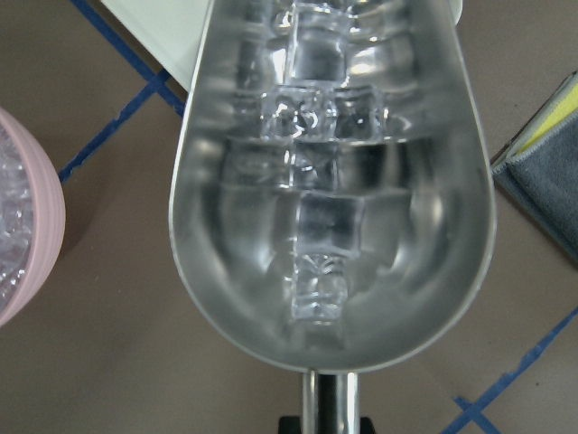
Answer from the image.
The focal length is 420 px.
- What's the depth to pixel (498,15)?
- Approx. 0.350 m.
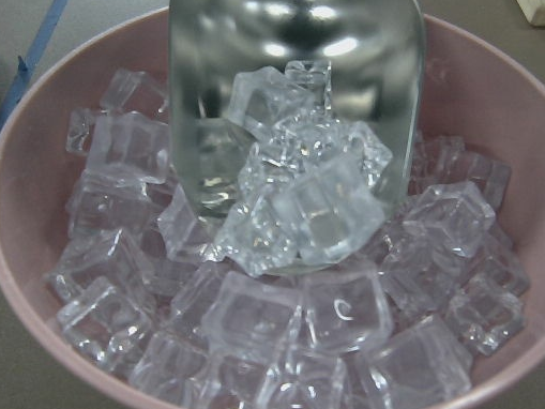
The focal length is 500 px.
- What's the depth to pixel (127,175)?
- Approx. 0.203 m.
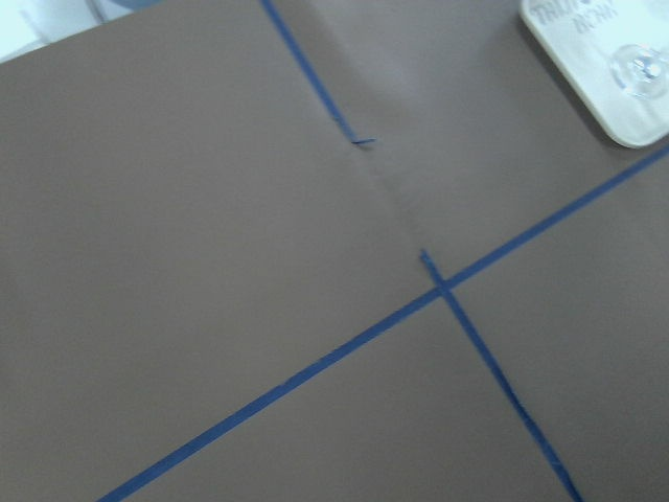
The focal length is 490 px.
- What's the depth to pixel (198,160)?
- Approx. 0.445 m.
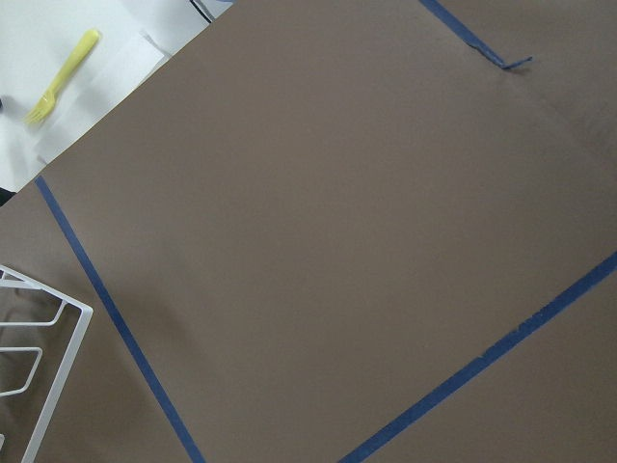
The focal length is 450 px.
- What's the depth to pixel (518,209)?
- Approx. 0.332 m.
